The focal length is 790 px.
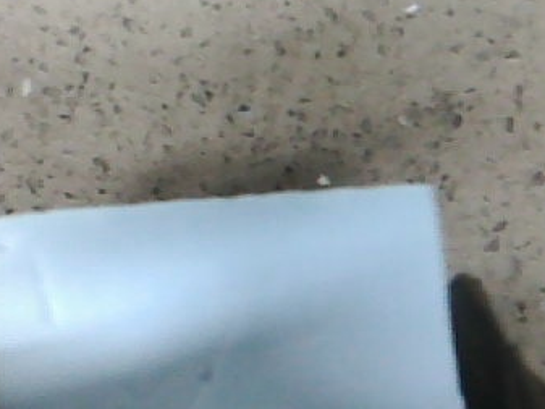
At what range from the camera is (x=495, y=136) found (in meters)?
0.162

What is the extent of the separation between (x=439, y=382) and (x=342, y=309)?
0.048ft

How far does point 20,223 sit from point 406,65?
0.093 meters

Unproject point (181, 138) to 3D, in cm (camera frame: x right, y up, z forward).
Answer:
(-1.8, 1.4, 16.1)

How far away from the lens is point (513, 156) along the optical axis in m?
0.162

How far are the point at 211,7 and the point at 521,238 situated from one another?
0.079 metres

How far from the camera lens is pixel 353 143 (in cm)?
16.1

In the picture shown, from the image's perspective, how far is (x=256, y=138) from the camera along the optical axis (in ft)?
0.529

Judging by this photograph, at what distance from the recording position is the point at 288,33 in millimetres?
165

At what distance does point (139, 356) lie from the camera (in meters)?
0.097

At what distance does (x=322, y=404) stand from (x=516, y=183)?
83 millimetres

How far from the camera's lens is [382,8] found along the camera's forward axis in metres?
0.166

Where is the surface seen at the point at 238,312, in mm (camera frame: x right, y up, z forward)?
(-4, -13, 98)

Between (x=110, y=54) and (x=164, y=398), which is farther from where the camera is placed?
(x=110, y=54)

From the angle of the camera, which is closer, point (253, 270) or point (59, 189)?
point (253, 270)

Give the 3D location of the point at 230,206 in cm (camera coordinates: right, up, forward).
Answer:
(-0.5, 0.0, 10.1)

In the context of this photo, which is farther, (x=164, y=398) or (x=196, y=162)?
(x=196, y=162)

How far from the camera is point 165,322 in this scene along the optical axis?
0.097 m

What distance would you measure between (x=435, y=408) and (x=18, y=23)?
4.60 inches

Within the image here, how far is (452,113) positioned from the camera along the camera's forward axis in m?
0.163
